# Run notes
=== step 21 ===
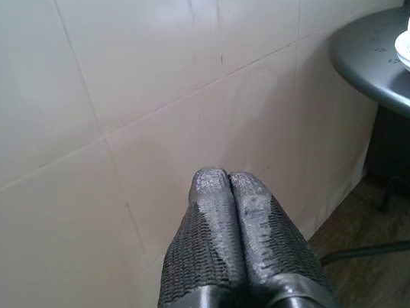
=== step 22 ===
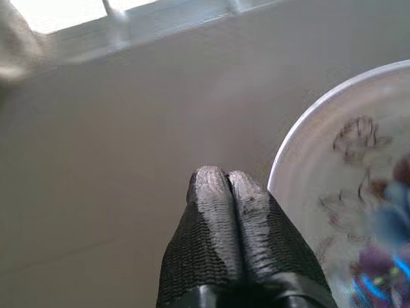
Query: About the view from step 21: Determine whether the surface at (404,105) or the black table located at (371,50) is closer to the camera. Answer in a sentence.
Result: Weighing the surface at (404,105) against the black table located at (371,50) for camera distance, the nearer is the surface at (404,105).
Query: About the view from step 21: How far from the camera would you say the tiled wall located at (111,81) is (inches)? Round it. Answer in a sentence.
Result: From the look of it, the tiled wall located at (111,81) is 13 inches from the camera.
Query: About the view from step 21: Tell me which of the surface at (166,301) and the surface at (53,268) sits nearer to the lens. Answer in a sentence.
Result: In the depth comparison of the surface at (166,301) and the surface at (53,268), the closer one is the surface at (166,301).
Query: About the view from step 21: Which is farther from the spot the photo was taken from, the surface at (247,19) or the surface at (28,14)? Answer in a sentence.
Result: Between the surface at (247,19) and the surface at (28,14), the object deeper in the scene is the surface at (247,19).
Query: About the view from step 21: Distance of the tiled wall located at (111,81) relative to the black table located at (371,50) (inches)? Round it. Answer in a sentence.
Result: In the real scene, the black table located at (371,50) and the tiled wall located at (111,81) are separated by 17 inches, point to point.
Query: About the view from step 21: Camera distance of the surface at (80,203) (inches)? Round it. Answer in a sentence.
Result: The distance between the lens and the surface at (80,203) is 14 inches.
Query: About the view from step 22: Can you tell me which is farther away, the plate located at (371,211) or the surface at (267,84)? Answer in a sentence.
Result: In terms of distance to the camera, between the plate located at (371,211) and the surface at (267,84) the larger belongs to the surface at (267,84).
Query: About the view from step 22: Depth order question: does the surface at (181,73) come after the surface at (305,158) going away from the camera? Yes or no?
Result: yes
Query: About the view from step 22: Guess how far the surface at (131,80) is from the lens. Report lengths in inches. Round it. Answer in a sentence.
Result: The photo places the surface at (131,80) at a depth of 14 inches.
